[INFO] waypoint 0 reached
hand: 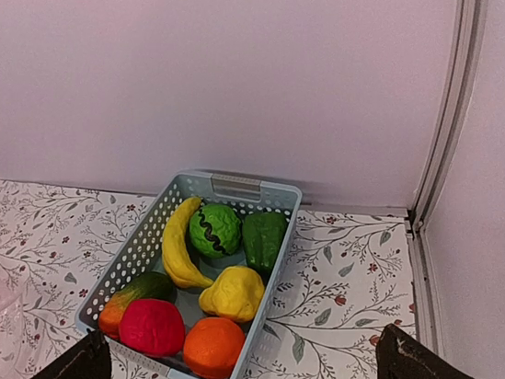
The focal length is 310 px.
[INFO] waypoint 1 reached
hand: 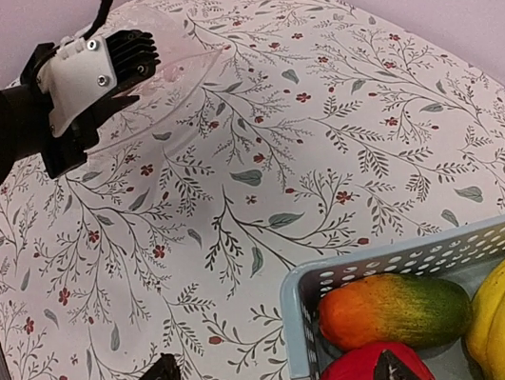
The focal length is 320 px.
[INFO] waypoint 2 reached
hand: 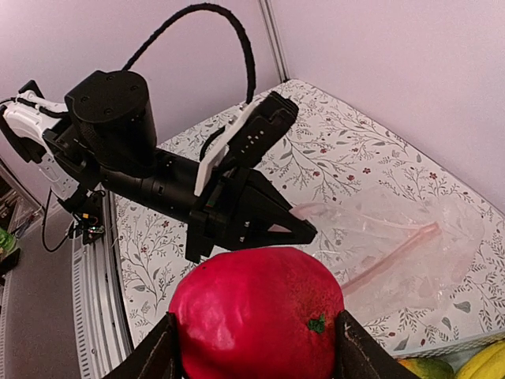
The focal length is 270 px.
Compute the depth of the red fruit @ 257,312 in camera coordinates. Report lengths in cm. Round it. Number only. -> 7
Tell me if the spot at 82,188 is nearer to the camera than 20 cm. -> Nope
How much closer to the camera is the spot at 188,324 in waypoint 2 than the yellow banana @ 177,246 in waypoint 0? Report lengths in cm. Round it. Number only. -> 32
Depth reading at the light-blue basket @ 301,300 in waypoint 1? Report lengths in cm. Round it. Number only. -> 18
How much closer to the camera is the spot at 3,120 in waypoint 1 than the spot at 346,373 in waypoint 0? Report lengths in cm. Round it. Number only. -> 19
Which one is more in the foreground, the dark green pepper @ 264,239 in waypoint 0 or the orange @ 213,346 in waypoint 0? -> orange
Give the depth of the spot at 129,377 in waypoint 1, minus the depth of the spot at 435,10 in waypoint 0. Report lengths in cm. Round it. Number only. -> -6
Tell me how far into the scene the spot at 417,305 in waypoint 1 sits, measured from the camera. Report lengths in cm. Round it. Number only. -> 17
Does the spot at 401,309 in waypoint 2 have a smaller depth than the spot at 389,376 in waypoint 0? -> Nope
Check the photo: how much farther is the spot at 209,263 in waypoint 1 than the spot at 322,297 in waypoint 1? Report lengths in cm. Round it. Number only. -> 9
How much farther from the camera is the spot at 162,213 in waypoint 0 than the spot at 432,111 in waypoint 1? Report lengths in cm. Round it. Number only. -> 14
